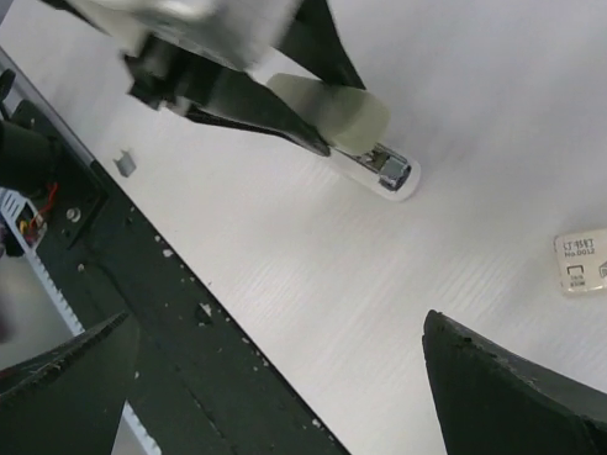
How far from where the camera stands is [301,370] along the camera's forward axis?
31.9 cm

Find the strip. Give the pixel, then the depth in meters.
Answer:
(220, 377), 0.346 meters

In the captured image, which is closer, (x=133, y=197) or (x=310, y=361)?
(x=310, y=361)

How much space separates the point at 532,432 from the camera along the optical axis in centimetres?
8.2

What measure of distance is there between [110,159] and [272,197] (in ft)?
0.636

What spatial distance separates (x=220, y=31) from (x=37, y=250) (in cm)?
46.5

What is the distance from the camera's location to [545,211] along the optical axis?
26.6 centimetres

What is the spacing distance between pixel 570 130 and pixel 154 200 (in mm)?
314

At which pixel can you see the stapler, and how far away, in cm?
(355, 112), 23.2 cm

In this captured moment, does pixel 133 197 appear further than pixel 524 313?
Yes

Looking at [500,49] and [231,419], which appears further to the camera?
[231,419]

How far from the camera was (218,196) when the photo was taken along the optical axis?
1.258ft

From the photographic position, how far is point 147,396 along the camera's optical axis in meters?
0.374

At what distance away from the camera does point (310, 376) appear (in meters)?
0.315

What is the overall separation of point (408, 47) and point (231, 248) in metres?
0.188

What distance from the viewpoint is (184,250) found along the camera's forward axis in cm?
39.0

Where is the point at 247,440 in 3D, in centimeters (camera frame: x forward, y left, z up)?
(32.5, 3.9, -14.8)

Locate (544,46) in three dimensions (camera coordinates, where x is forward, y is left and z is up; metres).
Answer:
(0.285, -0.138, 0.104)

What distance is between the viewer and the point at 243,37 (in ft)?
0.329
